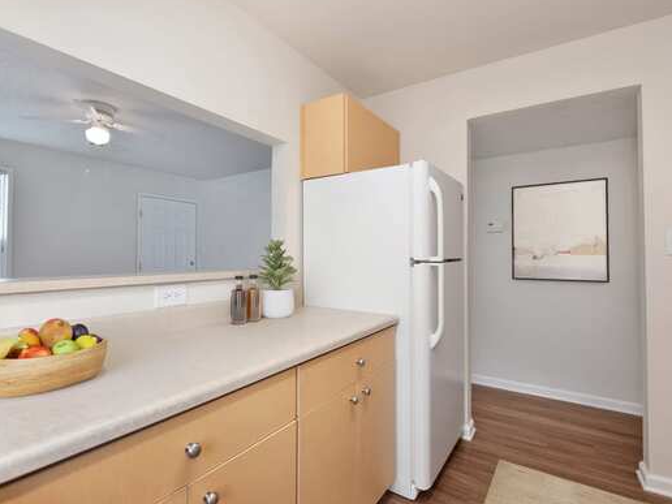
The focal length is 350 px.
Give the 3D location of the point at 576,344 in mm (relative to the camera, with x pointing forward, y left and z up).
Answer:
(3030, -1989, -774)

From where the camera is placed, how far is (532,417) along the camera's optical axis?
266 centimetres

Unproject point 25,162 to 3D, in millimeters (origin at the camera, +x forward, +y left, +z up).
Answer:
(3863, 3597, 1035)

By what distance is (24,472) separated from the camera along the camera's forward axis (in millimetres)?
525

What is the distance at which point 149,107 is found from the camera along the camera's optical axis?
2.76 m

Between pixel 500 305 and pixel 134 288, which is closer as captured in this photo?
pixel 134 288

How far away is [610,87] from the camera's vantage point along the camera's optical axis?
1999 mm

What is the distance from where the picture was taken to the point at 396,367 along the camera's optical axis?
1.74m

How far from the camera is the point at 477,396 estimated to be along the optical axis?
10.1 feet

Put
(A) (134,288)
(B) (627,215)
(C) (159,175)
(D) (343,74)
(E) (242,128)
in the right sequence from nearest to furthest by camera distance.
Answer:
(A) (134,288)
(E) (242,128)
(D) (343,74)
(B) (627,215)
(C) (159,175)

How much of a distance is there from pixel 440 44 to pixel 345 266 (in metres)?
1.43

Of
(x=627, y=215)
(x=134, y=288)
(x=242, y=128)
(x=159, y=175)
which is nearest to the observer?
(x=134, y=288)

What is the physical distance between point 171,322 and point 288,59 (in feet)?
5.34

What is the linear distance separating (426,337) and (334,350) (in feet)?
1.91

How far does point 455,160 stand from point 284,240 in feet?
4.20

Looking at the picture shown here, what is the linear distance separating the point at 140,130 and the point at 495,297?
3.78 meters

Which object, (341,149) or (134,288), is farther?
(341,149)

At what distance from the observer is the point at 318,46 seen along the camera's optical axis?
2103 millimetres

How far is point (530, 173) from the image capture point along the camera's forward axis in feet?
10.6

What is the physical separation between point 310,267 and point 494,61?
176 centimetres

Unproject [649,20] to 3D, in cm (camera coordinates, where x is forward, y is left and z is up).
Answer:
(193, -162, 120)

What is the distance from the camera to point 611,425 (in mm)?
2582

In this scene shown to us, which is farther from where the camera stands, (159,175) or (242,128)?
(159,175)
